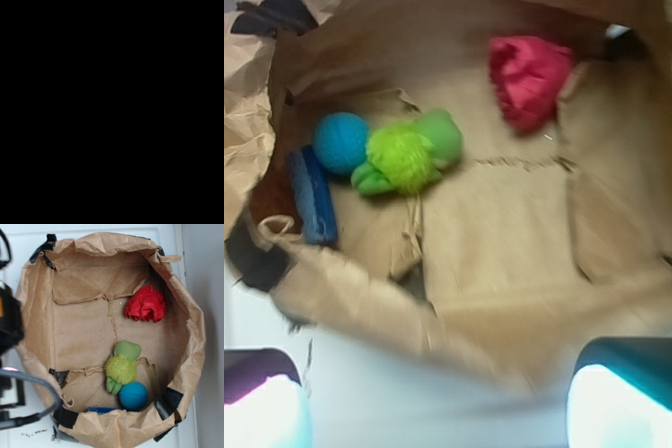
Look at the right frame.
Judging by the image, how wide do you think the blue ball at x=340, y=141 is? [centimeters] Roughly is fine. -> 3 centimeters
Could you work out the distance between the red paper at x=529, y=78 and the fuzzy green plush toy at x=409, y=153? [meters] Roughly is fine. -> 0.09 meters
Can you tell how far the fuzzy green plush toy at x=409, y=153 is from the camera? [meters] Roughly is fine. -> 0.22 meters
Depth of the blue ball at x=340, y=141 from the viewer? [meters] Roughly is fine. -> 0.23 meters
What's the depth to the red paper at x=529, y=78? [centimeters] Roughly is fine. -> 22 centimeters
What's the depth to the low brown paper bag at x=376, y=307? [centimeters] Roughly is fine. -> 12 centimeters
